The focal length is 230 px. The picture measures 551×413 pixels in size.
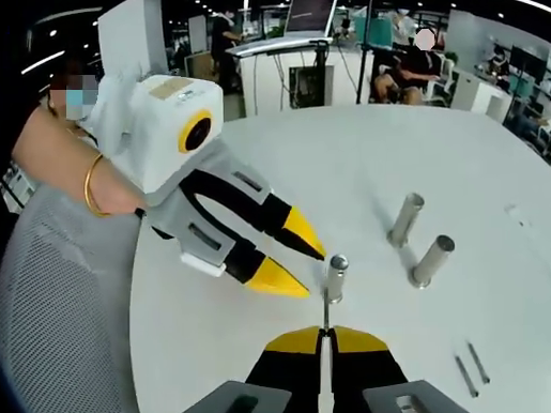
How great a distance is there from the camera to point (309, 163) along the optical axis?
1.160 feet

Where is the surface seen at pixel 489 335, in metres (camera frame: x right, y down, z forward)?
(0.215, 0.131, 0.124)

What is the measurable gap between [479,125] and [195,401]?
95.8 cm

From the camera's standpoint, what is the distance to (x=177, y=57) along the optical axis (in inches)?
137.19

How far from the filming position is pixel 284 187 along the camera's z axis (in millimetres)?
317

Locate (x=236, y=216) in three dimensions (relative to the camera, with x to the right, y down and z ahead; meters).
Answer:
(-0.049, 0.012, 0.286)

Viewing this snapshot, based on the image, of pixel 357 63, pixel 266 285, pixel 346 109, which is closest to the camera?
pixel 266 285

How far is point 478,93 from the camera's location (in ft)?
5.917

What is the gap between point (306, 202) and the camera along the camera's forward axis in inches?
11.40

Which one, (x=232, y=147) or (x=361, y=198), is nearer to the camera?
(x=361, y=198)

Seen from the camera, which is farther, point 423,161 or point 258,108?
point 258,108

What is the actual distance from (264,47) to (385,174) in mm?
439

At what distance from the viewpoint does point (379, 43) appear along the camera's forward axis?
49.54 inches

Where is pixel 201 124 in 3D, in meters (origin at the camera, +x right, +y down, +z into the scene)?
(-0.043, -0.046, 0.118)

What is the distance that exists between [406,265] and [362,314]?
0.075 m

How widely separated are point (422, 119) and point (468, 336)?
54.9 cm

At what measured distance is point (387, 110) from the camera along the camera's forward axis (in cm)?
51.6

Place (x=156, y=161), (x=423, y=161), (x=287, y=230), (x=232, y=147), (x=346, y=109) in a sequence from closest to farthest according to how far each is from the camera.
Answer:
(x=156, y=161) → (x=287, y=230) → (x=423, y=161) → (x=232, y=147) → (x=346, y=109)

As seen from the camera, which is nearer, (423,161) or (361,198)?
(361,198)

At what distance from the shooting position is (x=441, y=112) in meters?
0.541

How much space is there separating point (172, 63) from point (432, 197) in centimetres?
494.0

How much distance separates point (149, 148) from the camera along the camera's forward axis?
0.099 meters

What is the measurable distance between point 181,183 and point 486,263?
0.339m
